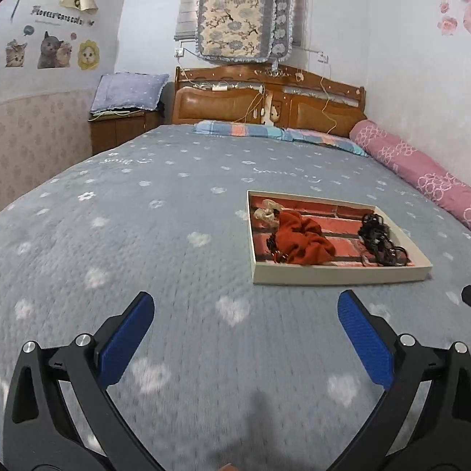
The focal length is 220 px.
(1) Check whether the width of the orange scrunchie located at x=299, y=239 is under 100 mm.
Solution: yep
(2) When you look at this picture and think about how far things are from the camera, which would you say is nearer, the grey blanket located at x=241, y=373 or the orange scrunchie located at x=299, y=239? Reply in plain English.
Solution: The nearer one is the grey blanket.
